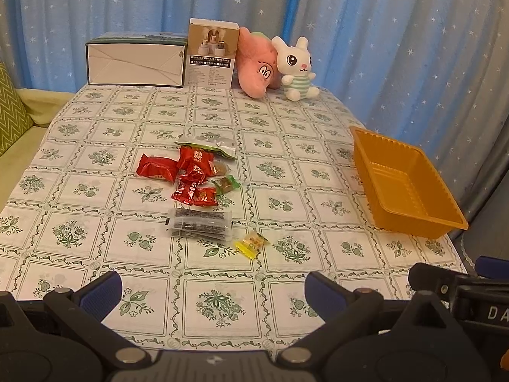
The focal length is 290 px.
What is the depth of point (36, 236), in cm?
33.2
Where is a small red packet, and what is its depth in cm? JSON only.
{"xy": [154, 167], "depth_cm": 42.8}
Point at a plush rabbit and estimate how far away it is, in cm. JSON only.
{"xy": [293, 59], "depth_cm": 67.8}
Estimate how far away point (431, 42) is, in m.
0.676
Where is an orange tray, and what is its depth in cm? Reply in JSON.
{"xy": [410, 198], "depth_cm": 50.2}
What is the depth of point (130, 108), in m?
0.605
